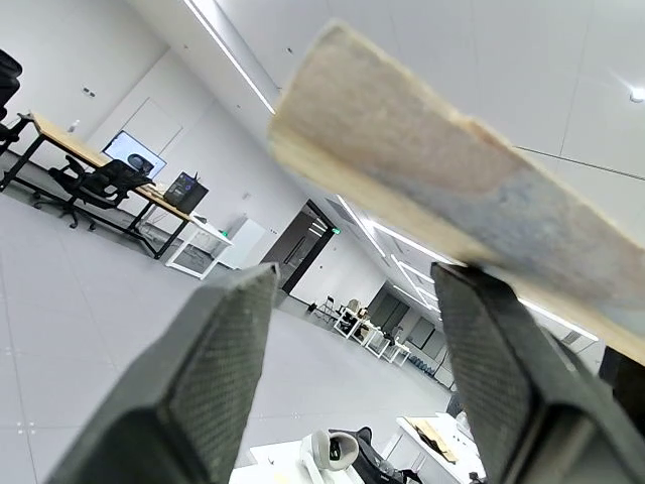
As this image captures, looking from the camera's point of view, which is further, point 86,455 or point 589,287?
point 589,287

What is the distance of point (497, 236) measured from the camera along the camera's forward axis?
0.062 metres

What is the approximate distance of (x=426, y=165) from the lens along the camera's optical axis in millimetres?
59

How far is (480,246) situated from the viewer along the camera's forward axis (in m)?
0.064

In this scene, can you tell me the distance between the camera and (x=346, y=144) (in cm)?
6.0

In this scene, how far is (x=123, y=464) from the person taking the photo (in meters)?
0.047

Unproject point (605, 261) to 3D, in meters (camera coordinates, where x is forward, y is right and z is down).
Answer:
(0.066, 0.057, 0.001)

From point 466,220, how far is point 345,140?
2.9 cm

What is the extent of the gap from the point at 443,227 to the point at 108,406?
2.63 inches

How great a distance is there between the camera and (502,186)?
6.0 cm

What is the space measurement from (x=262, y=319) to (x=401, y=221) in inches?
1.91

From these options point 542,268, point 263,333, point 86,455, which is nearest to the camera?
point 86,455

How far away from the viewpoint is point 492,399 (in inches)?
2.44

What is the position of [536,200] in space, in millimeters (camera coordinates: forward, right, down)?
(61, 39, -11)

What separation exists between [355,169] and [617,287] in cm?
6.5

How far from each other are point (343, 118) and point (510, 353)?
0.054 meters

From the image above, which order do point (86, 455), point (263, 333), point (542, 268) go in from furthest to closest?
point (263, 333) → point (542, 268) → point (86, 455)

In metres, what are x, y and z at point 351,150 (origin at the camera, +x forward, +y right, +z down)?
(0.061, 0.002, -0.021)

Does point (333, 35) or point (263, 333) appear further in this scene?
point (263, 333)

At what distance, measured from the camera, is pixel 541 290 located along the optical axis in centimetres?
7.3

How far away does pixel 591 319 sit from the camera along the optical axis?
7.9cm

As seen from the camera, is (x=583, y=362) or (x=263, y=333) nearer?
(x=583, y=362)

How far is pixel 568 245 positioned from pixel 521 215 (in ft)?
0.044
